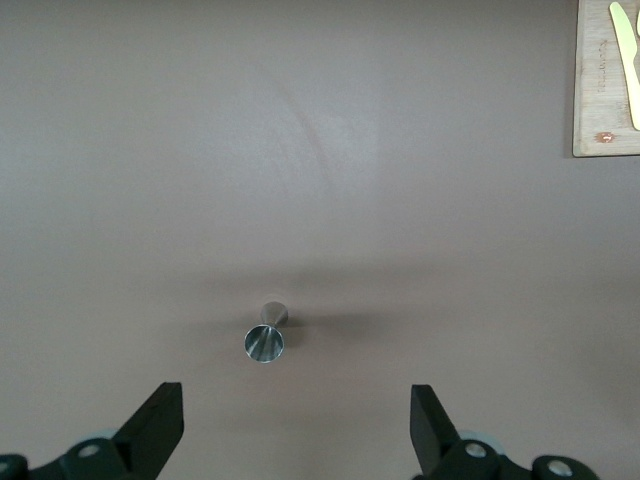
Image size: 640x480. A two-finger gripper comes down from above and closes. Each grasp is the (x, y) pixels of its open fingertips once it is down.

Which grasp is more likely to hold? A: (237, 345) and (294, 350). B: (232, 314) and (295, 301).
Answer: A

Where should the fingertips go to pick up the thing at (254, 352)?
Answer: [[242, 327], [291, 343]]

